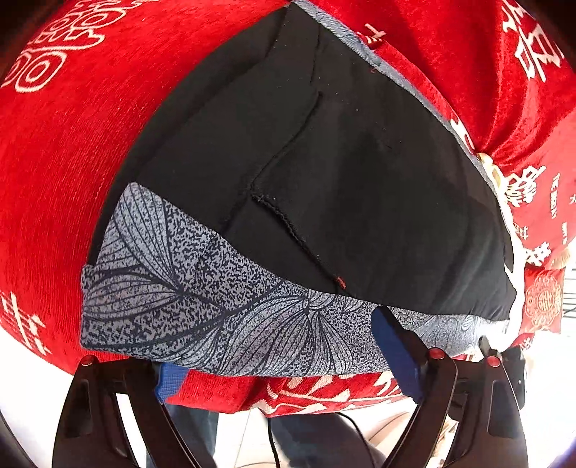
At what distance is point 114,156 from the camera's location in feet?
0.267

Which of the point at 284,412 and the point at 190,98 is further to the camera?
the point at 284,412

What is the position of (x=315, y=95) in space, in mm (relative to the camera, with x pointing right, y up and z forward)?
(17, 96, 120)

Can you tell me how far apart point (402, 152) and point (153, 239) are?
0.643 feet

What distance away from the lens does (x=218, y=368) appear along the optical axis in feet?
0.232

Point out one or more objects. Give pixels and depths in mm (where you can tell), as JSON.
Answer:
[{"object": "black pants", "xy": [324, 162], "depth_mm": 122}, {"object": "red blanket", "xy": [72, 144]}, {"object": "grey leaf-print band", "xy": [216, 317]}]

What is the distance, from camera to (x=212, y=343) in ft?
0.231

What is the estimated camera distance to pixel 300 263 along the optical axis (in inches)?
4.51

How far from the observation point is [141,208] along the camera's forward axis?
0.201 ft

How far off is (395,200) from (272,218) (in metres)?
0.099

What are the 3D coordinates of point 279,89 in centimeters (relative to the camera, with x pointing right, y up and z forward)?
(-0.5, 8.7, 10.4)

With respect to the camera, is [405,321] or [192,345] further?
[405,321]

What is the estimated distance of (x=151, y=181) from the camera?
65 mm

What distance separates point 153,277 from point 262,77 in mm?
114

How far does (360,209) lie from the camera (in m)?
0.136

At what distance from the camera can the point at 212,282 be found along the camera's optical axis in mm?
78

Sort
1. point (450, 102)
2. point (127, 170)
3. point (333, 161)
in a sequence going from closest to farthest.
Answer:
point (127, 170) < point (333, 161) < point (450, 102)
